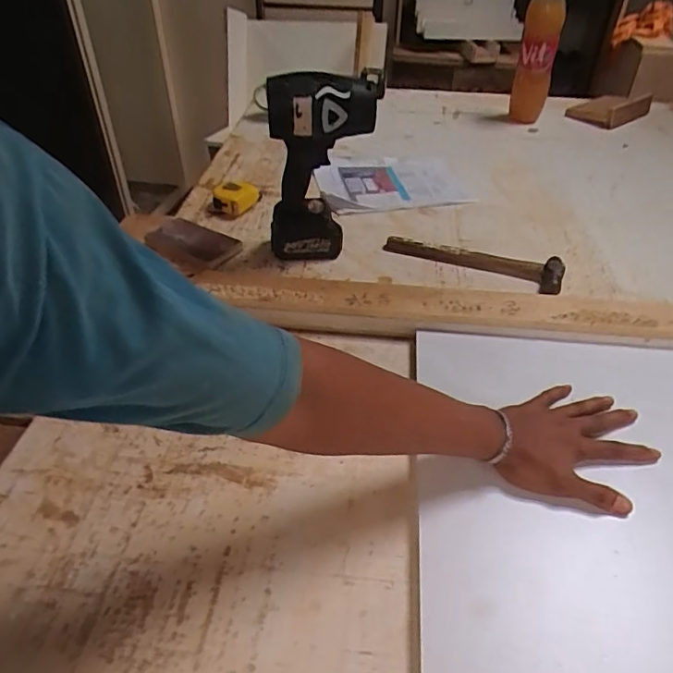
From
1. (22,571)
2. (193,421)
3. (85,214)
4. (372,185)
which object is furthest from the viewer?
(372,185)

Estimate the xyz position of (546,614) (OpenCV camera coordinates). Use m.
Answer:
(0.175, 0.231, 0.447)

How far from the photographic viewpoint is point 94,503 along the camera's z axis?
0.538 meters

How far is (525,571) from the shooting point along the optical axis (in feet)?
1.559

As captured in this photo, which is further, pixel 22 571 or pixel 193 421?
pixel 22 571

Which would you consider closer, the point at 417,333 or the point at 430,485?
the point at 430,485

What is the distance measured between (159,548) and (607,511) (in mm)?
424

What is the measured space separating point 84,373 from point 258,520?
1.033ft

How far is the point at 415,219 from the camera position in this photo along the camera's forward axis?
38.62 inches

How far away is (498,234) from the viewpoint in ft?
3.426

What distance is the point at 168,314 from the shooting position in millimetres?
283

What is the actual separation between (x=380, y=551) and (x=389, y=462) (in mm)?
100

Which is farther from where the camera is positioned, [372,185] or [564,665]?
[372,185]

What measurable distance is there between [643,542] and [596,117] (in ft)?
4.134

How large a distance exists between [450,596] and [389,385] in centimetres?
19.1

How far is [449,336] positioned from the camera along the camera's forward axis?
72.4 cm

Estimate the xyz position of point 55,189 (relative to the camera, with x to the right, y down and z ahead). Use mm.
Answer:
(-122, -64, 234)

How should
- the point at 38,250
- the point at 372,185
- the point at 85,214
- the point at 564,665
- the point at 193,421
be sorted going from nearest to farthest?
the point at 38,250
the point at 85,214
the point at 193,421
the point at 564,665
the point at 372,185

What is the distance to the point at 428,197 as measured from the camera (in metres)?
1.090

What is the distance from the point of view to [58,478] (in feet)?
1.816

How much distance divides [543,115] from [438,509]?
3.976ft

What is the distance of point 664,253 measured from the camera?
2.876ft

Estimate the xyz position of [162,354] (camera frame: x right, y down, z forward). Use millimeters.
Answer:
(-92, 9, 283)
